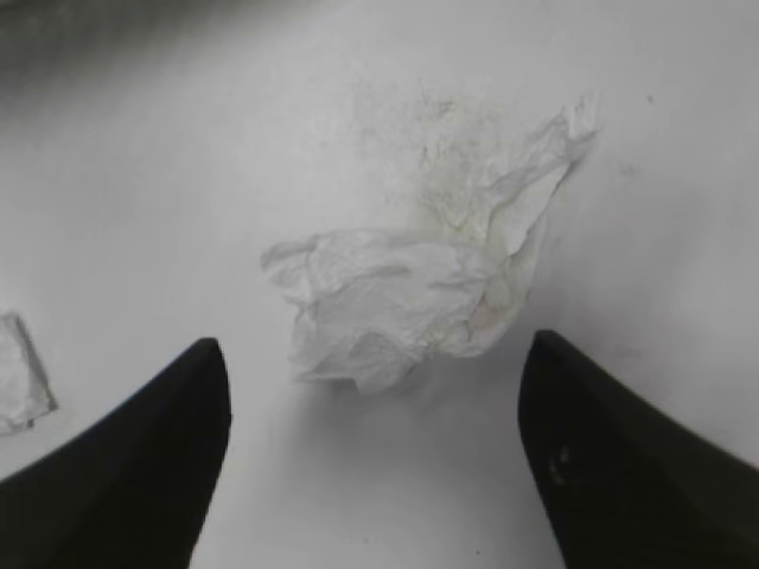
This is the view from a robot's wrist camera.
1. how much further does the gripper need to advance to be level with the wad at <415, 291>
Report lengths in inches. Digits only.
2.4
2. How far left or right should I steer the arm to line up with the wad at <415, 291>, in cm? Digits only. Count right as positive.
1.3
